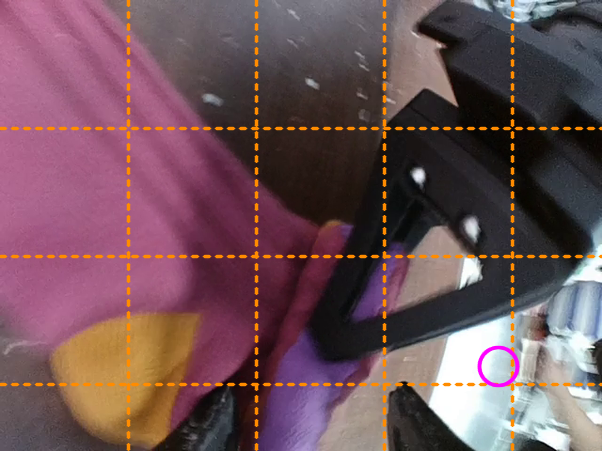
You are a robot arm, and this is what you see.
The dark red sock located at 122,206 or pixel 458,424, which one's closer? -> The dark red sock located at 122,206.
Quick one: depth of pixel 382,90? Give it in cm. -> Approx. 13.5 cm.
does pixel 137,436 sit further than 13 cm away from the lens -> No.
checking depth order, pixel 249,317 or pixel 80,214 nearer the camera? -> Pixel 80,214.
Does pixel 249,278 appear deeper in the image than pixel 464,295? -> Yes.
